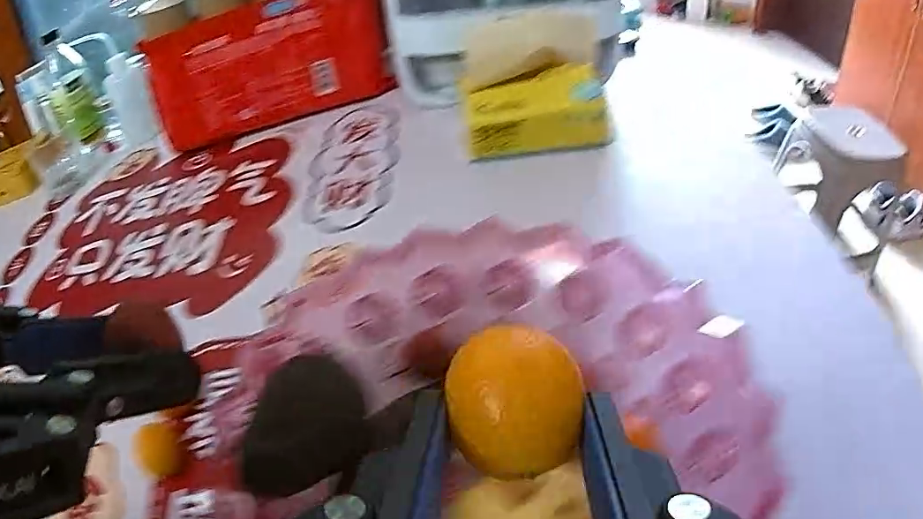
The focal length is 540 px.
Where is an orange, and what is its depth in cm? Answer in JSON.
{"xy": [514, 400], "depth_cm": 11.1}
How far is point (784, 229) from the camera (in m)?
0.416
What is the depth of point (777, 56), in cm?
247.1
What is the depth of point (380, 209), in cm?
45.8
